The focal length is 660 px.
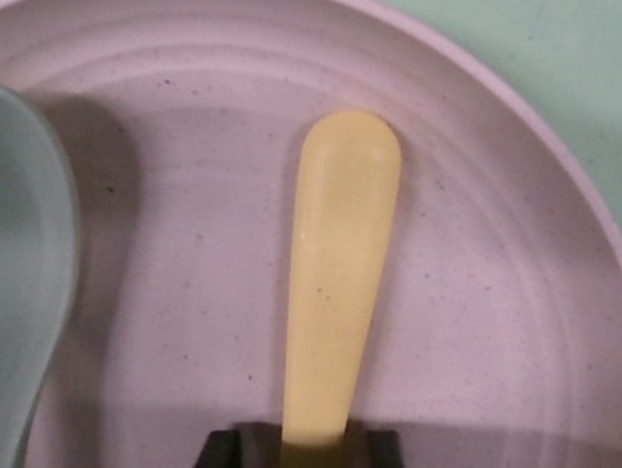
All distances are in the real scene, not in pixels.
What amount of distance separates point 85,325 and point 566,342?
0.114 meters

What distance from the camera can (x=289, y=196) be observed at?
15.3 cm

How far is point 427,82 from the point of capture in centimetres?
13.6

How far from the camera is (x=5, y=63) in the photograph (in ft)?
0.476

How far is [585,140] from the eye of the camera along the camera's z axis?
14.7 cm

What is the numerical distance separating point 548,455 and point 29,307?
0.126 m

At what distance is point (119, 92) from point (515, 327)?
10.7cm

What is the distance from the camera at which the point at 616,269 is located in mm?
126

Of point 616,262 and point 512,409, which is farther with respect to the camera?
point 512,409

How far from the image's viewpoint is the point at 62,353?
16.4cm

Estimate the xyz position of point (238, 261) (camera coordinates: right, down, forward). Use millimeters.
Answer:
(-17, 6, 157)

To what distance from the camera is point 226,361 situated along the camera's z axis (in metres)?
0.161

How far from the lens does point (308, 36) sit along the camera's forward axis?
14.1 cm

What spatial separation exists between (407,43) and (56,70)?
79mm

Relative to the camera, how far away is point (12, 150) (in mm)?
144

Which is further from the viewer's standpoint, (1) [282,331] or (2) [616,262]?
(1) [282,331]

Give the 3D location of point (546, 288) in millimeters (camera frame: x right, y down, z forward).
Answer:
(54, 12, 148)

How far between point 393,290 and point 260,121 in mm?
50

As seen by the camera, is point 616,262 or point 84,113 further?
point 84,113

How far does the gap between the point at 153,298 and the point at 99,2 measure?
0.068 metres

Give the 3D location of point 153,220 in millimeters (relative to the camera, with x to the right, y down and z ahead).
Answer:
(-37, -3, 157)
